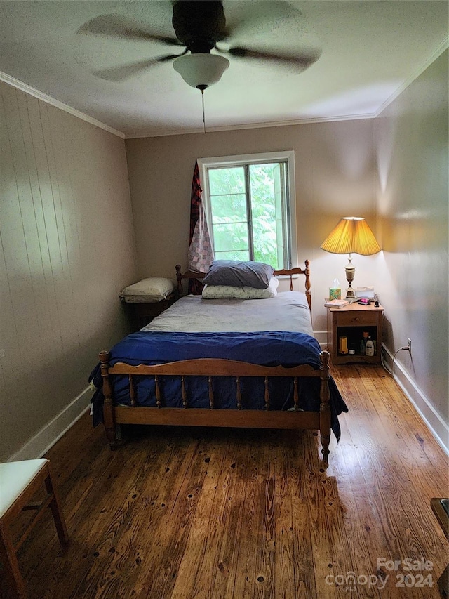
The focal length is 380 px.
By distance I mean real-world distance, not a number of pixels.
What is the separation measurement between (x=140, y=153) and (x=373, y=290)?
2.84 metres

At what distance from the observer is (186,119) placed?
3527mm

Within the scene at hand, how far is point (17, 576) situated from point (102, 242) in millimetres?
2626

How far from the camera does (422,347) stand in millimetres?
2666

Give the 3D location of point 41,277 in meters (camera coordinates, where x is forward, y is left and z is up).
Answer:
(2.61, 1.25, 0.15)

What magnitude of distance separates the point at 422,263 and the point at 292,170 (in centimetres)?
181

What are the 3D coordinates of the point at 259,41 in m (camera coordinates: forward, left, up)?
(2.03, -0.19, 1.37)

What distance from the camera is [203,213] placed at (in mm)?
4039

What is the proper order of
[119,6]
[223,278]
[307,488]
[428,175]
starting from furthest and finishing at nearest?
1. [223,278]
2. [428,175]
3. [307,488]
4. [119,6]

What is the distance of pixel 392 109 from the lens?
3.16m

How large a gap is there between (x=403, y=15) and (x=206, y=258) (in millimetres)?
2663

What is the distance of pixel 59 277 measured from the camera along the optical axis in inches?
111

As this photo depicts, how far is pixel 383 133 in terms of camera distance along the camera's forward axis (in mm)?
3447

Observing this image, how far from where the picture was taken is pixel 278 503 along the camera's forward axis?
195cm

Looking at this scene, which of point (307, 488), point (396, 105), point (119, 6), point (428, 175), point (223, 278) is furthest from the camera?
point (223, 278)

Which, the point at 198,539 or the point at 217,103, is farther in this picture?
the point at 217,103

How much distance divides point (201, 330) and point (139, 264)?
183cm

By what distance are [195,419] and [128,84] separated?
2251 millimetres

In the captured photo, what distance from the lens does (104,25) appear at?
1.79m

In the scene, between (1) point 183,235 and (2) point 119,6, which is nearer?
(2) point 119,6

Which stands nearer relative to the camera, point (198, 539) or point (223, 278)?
point (198, 539)

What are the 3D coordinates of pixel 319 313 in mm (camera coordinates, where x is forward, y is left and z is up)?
(4133, -1030, -152)

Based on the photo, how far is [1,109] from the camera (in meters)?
2.27
